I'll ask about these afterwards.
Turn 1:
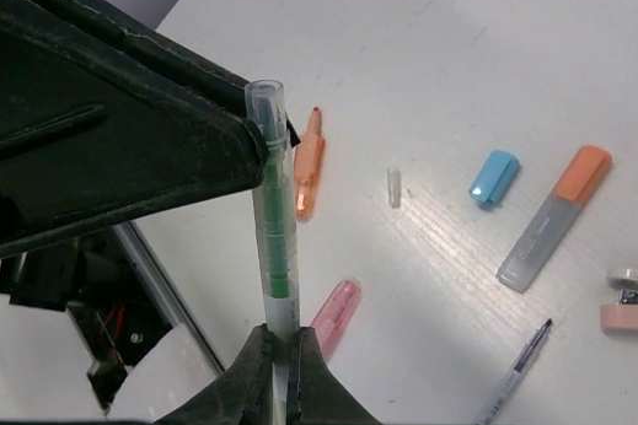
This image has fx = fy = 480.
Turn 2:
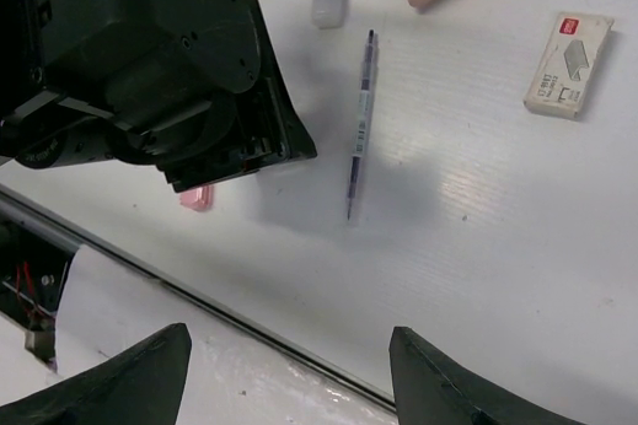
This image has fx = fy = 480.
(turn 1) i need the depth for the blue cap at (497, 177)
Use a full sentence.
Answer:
The distance between the lens and the blue cap at (497, 177) is 373mm.
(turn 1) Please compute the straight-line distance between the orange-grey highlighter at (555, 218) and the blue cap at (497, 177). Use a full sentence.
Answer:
The distance of the orange-grey highlighter at (555, 218) from the blue cap at (497, 177) is about 53mm.
